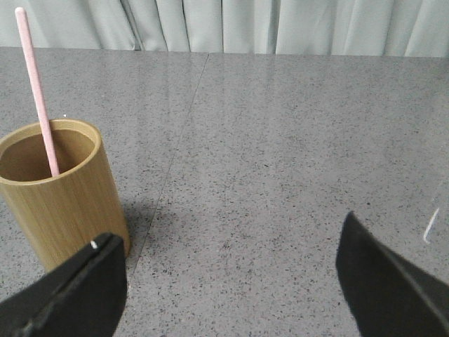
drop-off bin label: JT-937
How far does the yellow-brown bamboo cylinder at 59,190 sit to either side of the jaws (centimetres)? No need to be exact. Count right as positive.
-12
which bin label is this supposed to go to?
It should go to the bin labelled JT-937.
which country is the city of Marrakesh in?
Morocco
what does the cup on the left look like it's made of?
It looks like bamboo or a similar wood.
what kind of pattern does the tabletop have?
fine dark speckles
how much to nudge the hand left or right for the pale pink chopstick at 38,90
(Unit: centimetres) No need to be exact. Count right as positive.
-15
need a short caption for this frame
A pink stick stands in a tan cup on a grey surface, with two dark gripper fingers in front.
